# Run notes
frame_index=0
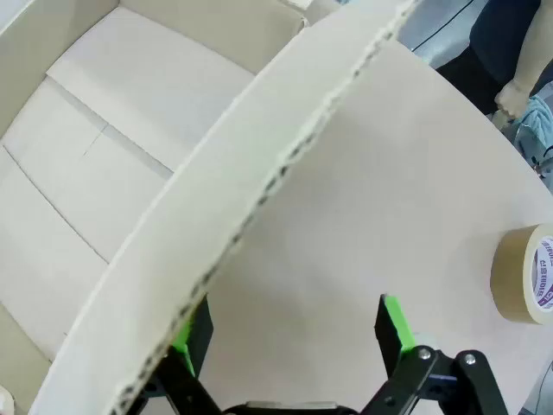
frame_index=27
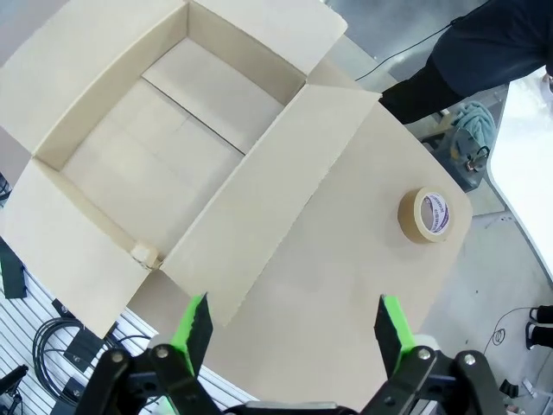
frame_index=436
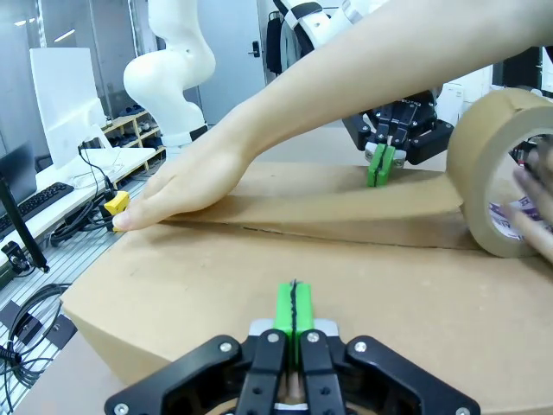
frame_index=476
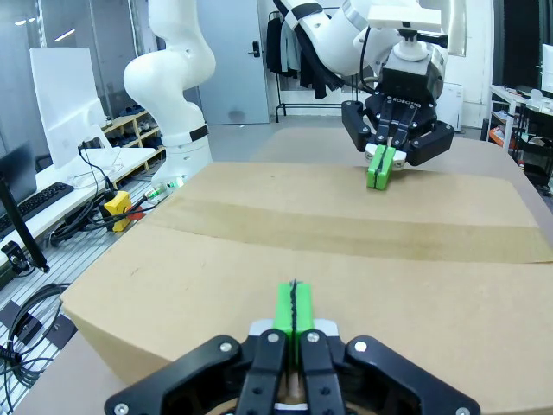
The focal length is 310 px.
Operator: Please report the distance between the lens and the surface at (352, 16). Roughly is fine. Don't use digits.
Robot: Thirty-seven centimetres.
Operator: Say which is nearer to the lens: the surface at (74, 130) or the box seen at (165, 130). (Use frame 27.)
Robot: The surface at (74, 130).
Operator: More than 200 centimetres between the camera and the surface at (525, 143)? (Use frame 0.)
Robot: No.
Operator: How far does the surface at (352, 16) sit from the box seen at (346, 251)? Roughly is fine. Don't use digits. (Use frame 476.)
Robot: Thirty-six centimetres.
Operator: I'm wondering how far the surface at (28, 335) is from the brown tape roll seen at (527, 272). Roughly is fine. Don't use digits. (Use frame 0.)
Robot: Forty-nine centimetres.
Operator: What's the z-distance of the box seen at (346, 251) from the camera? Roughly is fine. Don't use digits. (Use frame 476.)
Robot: Twenty centimetres.
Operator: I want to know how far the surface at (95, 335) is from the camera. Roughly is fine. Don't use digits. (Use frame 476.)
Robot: Sixteen centimetres.
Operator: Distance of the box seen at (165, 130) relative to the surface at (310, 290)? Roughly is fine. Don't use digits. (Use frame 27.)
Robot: Thirty-six centimetres.
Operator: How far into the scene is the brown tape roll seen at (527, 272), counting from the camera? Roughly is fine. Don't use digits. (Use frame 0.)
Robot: Twenty-three centimetres.
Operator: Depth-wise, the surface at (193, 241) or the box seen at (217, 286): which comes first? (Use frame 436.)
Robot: The box seen at (217, 286).
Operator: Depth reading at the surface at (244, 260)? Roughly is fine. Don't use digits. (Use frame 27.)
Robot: Thirty-three centimetres.
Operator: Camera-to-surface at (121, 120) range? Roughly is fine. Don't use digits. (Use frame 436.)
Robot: Two hundred fifty-six centimetres.
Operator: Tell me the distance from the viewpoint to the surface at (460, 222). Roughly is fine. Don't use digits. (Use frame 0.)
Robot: Twenty-eight centimetres.
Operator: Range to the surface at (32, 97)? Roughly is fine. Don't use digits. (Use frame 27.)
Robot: Thirty centimetres.
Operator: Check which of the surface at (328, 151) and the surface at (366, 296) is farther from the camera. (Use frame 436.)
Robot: The surface at (328, 151).
